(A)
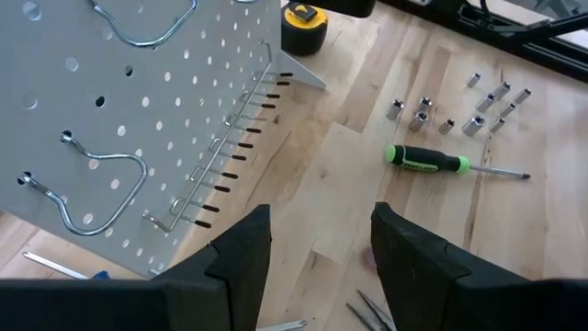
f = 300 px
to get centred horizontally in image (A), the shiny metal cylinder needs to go left.
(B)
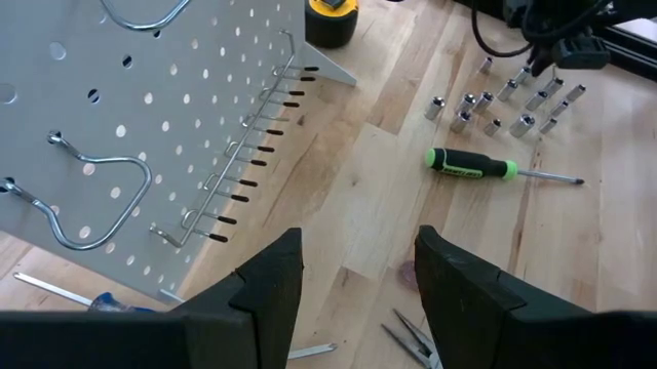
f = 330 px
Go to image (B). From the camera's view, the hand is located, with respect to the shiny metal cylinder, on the left.
